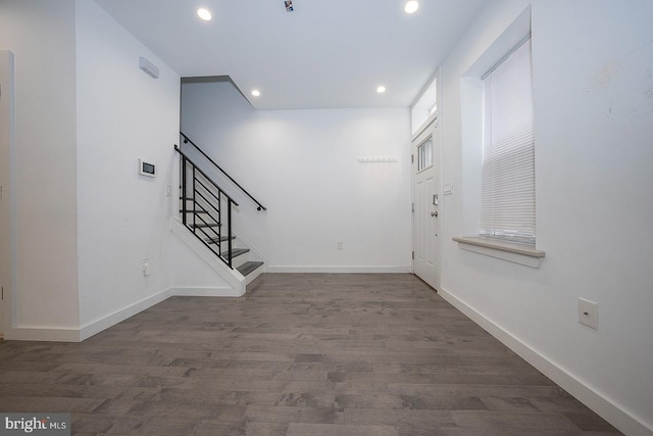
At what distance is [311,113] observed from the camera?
402cm

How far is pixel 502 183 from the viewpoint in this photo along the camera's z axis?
2002 millimetres

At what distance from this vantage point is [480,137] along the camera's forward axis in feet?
7.52

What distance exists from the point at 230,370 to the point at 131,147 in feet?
7.42

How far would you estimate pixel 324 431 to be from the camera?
3.35 ft

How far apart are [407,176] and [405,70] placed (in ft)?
5.12

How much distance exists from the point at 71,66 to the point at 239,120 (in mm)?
2357

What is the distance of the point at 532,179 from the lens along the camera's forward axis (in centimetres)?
169

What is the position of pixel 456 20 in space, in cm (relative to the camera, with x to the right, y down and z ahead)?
(118, -179, 213)

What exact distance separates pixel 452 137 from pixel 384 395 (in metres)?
2.42

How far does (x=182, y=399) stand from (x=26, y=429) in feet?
2.07

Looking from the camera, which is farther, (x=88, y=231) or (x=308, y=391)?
(x=88, y=231)

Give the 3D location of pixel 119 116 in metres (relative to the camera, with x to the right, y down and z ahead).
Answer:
(-1.92, -0.94, 2.18)

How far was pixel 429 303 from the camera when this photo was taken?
8.38 ft

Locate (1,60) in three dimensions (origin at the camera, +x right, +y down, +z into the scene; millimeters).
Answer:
(-2485, -1202, 1800)

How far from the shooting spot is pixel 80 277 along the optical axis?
183 centimetres

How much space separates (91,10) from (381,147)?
11.6ft

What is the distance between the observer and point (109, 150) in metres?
2.07

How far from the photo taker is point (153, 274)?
2580 mm

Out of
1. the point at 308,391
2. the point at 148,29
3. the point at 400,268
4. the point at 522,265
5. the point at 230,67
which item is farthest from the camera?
the point at 400,268

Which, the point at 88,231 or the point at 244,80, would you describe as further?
the point at 244,80

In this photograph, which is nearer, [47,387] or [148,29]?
[47,387]

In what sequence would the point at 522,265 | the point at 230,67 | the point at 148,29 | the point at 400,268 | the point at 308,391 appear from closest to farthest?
1. the point at 308,391
2. the point at 522,265
3. the point at 148,29
4. the point at 230,67
5. the point at 400,268
